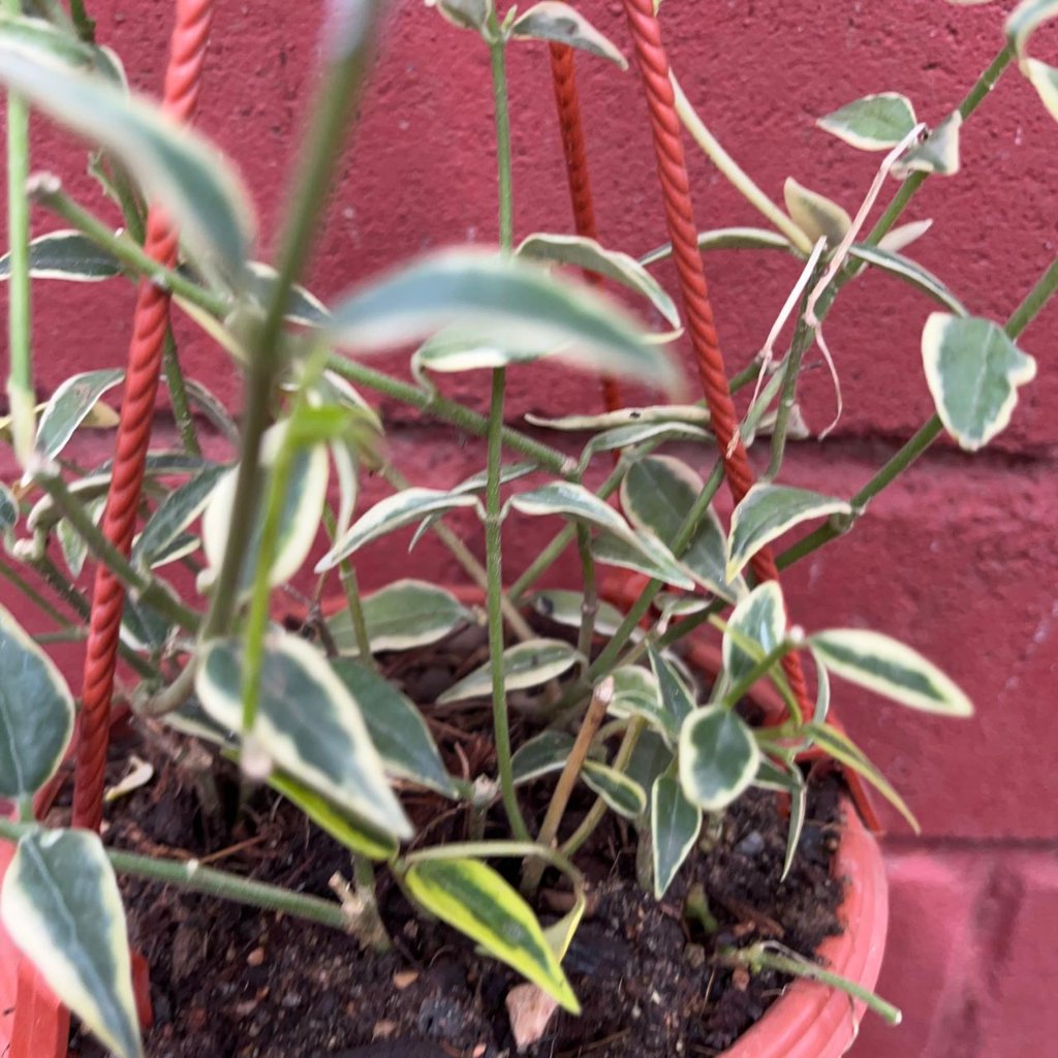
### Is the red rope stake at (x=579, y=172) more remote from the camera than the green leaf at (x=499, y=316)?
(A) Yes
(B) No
A

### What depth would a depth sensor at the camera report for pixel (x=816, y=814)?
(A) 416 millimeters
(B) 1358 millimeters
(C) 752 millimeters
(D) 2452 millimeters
A

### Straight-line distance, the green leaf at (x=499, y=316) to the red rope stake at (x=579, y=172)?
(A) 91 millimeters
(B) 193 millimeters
B

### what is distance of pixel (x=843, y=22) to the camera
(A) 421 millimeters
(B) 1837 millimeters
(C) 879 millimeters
A

